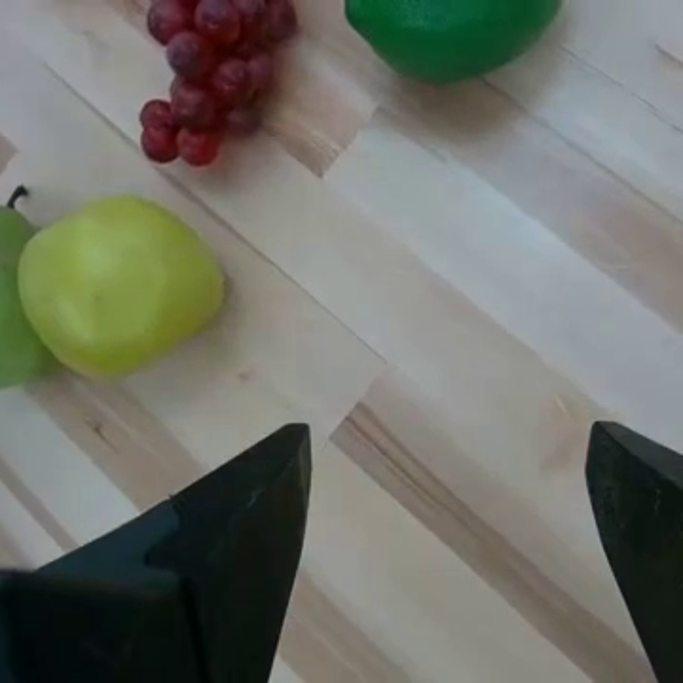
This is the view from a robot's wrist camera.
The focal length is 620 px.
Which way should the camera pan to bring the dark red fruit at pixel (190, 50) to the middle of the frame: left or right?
Left.
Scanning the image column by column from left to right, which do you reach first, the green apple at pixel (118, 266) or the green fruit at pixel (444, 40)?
The green apple.
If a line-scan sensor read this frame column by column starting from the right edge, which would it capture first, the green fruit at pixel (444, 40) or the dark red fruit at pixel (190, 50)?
The green fruit.
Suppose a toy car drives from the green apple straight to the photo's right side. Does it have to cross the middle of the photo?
Yes.
